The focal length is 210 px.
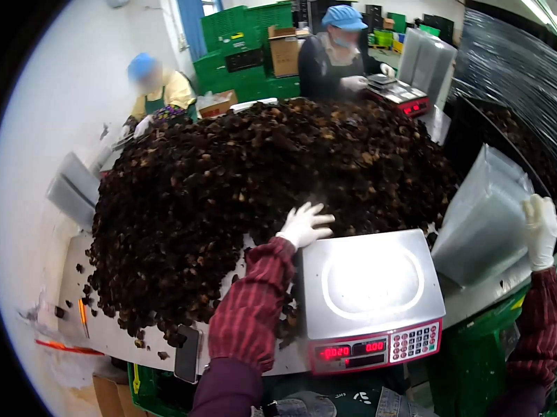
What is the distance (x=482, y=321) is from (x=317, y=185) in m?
0.641

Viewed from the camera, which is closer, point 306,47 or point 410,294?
point 410,294

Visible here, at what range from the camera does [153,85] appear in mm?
1134

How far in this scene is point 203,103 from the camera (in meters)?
2.065

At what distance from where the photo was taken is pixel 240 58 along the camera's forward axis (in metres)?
1.977

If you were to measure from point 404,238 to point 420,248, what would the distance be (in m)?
0.045

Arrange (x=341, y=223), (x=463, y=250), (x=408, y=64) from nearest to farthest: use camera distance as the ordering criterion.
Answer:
(x=463, y=250)
(x=341, y=223)
(x=408, y=64)

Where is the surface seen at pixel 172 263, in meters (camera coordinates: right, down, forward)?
(-0.322, 0.157, 0.569)

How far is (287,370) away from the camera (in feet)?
1.335

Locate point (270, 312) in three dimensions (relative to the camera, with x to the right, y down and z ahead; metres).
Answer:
(-0.019, 0.172, 0.329)

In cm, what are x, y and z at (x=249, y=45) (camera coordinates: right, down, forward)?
(-40.0, -177.1, 181.9)

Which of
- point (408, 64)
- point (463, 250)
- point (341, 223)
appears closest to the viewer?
point (463, 250)

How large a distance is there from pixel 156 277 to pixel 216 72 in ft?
8.063

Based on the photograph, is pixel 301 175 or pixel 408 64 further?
pixel 408 64

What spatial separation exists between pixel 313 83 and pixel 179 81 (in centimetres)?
90.5

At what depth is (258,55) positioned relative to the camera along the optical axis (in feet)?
6.489

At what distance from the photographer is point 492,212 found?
0.250 meters

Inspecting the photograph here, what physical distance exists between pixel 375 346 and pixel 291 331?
202 millimetres

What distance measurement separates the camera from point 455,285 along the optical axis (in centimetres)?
40.7

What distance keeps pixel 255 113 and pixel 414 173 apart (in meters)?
0.524

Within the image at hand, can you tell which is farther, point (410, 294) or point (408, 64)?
point (408, 64)

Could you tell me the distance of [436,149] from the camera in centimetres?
60.7

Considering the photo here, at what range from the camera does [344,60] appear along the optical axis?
956mm
